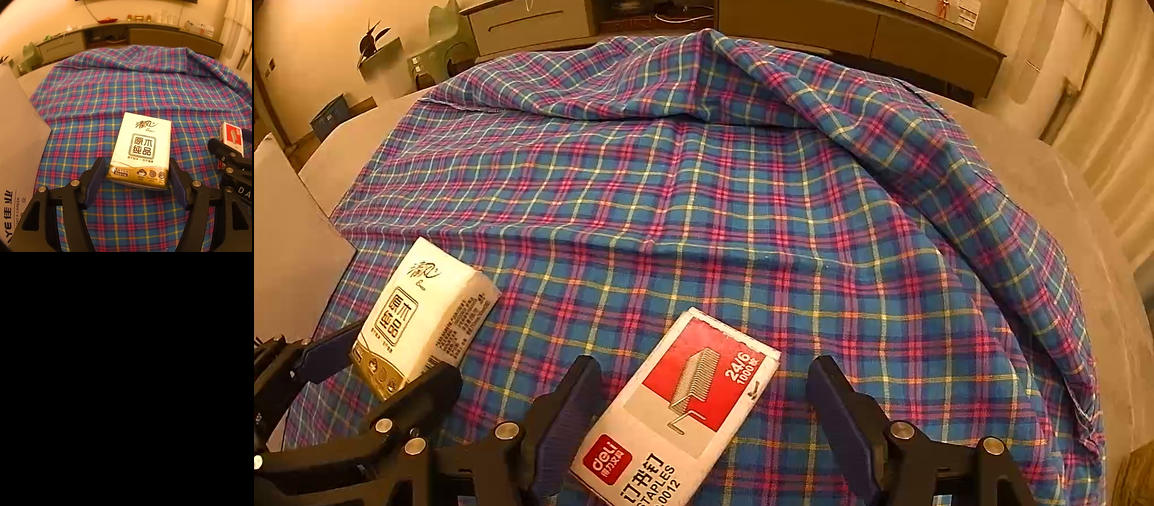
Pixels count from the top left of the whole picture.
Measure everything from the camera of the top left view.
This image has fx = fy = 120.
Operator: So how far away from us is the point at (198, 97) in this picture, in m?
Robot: Roughly 0.173m from the viewpoint.
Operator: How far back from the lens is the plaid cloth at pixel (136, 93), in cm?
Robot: Its depth is about 18.4cm.
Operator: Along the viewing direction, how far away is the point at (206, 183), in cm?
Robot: 10.0cm from the camera.
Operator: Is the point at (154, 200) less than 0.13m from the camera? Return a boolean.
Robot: true
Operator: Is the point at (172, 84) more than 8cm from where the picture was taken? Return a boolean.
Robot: true
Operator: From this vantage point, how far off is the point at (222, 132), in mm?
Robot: I'd estimate 124mm.
